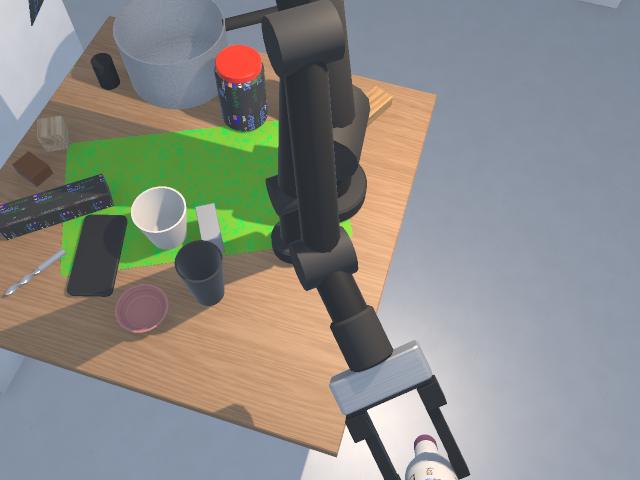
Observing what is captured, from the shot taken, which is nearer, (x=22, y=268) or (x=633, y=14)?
(x=22, y=268)

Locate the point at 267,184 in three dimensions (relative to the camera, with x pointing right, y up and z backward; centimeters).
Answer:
(-7.4, 7.8, -82.6)

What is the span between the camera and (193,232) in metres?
0.979

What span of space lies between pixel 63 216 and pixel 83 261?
0.092 metres

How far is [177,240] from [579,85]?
5.258 feet

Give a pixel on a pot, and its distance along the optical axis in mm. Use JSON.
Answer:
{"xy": [175, 42], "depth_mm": 1188}

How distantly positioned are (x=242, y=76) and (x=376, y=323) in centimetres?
52.3

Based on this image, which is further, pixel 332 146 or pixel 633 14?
pixel 633 14

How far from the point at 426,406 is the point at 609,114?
1640mm

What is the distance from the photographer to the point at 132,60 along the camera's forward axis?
101.9 centimetres

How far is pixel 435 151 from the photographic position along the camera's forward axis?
182.7cm

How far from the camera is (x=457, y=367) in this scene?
149.3cm

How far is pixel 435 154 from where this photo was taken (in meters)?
1.822

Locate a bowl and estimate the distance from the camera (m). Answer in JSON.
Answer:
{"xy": [141, 308], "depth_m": 0.907}

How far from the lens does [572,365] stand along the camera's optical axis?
150.3cm

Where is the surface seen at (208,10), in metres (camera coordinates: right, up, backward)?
(-0.213, 0.439, -1.119)

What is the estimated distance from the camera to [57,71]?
1.298m

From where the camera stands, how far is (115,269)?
0.934 meters

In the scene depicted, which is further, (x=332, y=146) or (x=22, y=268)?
(x=22, y=268)
